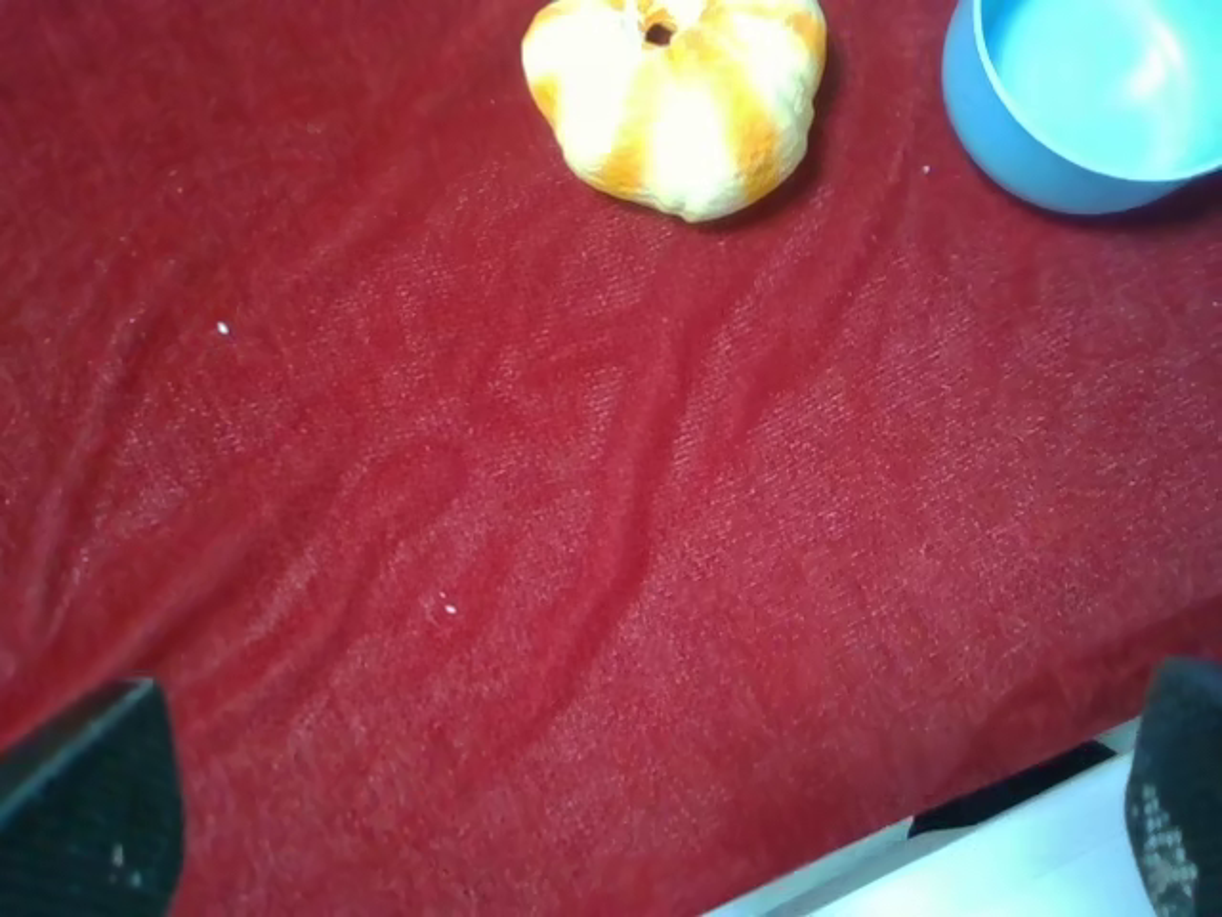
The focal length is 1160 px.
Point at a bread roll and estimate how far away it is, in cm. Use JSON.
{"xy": [678, 98], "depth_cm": 39.0}
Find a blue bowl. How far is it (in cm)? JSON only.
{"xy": [1089, 98], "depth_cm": 44.4}
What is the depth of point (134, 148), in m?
0.422
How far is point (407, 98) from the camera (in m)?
0.430
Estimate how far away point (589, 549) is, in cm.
41.1
